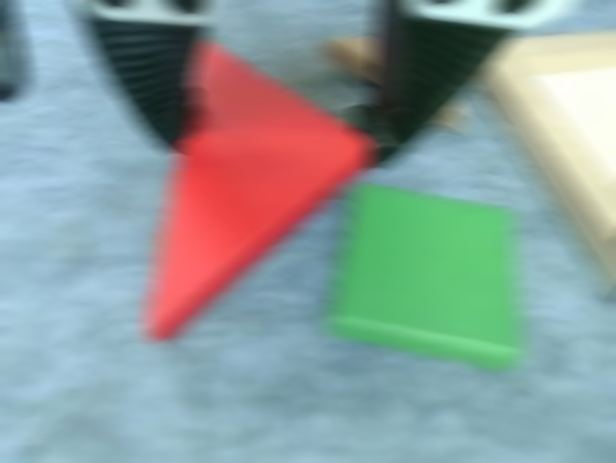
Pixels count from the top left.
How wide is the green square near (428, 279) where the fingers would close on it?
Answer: 34 mm
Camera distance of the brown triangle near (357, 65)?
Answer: 130 mm
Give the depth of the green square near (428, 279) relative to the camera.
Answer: 86 mm
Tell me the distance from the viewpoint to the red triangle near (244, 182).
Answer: 100 mm
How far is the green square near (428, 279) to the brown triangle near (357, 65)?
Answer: 74 mm
